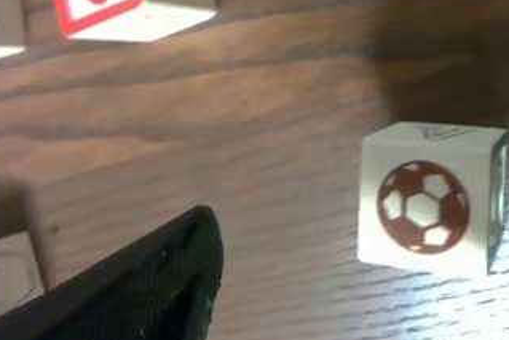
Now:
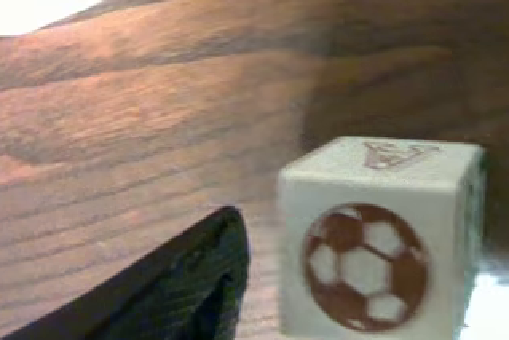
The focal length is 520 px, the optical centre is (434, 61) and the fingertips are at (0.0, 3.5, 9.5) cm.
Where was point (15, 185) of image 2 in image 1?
[138, 159]
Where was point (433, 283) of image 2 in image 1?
[472, 218]
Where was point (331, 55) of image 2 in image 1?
[391, 60]
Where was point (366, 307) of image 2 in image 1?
[423, 236]
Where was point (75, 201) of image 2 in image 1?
[186, 172]
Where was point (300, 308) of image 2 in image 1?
[375, 237]
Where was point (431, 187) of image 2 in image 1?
[473, 151]
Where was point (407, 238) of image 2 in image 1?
[454, 186]
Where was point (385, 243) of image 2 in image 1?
[439, 190]
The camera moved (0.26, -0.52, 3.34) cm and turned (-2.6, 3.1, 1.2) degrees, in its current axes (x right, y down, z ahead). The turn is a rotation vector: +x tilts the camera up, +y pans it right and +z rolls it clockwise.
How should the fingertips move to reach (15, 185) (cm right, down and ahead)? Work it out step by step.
In image 1: (138, 159)
Lens distortion: small
With the camera's turn undone = (138, 159) rotated by (2.6, -3.1, -1.2) degrees = (104, 144)
Parallax in x = 104 - 15 = 89 px
Pixels from centre = 104 - 434 = -330 px
Depth = (focal length × move right - pixels from centre × move ahead) / parallax = (520 × 0.26 - (-330) × 3.34) / 89 = (135.2 - (-1102.2)) / 89 = 1237.4 / 89 = 13.9 cm
Right of the camera ≈ -11.4 cm
Down from the camera ≈ 3.4 cm
Offset = (right, down, depth) - fingertips = (-11.4, 3.4, 13.9) - (0.0, 3.5, 9.5) = (-11.4, -0.1, 4.4) cm
Between the fingers? no
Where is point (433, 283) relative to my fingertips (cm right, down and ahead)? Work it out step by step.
In image 1: (472, 218)
Lens distortion: small
With the camera's turn undone = (472, 218) rotated by (2.6, -3.1, -1.2) degrees = (446, 192)
Parallax in y = 192 - 283 = -91 px
Pixels from centre = 192 - 61 = 131 px
Depth = (focal length × move down - pixels from centre × move ahead) / parallax = (520 × (-0.52) - 131 × 3.34) / (-91) = (-270.4 - 437.54) / (-91) = -707.94 / (-91) = 7.8 cm
Right of the camera = (x - centre x) × depth / focal length = (433 - 434) × 7.8 / 520 = 0.0 cm
Down from the camera = (y - centre y) × depth / focal length = (283 - 61) × 7.8 / 520 = 3.3 cm
Offset = (right, down, depth) - fingertips = (0.0, 3.3, 7.8) - (0.0, 3.5, 9.5) = (0.0, -0.2, -1.7) cm
Between the fingers? yes
